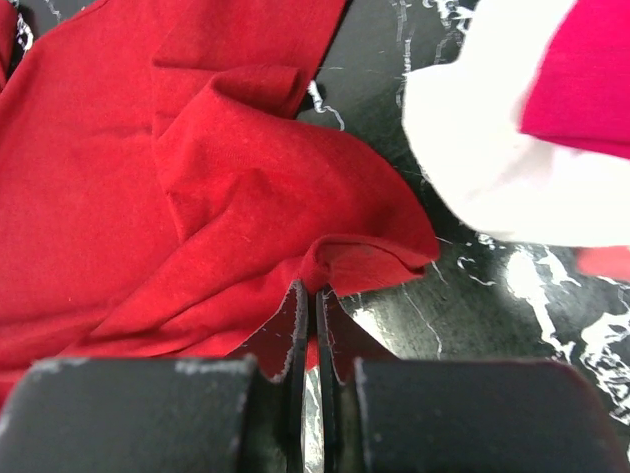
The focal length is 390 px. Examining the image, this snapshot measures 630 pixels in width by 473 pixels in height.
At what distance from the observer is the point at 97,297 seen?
0.352 metres

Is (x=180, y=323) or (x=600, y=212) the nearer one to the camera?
(x=600, y=212)

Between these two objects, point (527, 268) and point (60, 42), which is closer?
point (527, 268)

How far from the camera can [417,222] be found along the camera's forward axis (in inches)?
8.40

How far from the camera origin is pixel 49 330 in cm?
36.1

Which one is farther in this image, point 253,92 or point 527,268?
point 253,92

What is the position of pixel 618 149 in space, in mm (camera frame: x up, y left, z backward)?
(20, -70, -89)

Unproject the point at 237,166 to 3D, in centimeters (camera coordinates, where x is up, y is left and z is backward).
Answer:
(4.5, 5.0, -25.3)

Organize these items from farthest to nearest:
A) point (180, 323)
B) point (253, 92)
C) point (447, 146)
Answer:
1. point (180, 323)
2. point (253, 92)
3. point (447, 146)

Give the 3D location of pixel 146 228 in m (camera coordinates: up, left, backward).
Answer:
(0.007, 0.139, -0.323)

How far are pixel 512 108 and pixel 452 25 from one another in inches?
4.99

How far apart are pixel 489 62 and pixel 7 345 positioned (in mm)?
466

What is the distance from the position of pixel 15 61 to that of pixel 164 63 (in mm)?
213

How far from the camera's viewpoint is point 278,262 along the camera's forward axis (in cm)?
26.5

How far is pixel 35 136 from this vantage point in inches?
14.08

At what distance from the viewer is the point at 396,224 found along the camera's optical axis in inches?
8.53

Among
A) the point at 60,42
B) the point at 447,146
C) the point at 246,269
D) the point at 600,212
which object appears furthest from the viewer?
the point at 60,42

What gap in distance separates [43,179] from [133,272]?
131 mm

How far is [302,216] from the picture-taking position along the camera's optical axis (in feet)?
0.811

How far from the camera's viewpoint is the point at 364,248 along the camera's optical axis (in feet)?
0.651

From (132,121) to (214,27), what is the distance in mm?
104

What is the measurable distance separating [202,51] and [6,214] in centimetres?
28.0

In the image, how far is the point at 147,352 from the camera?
0.301 m
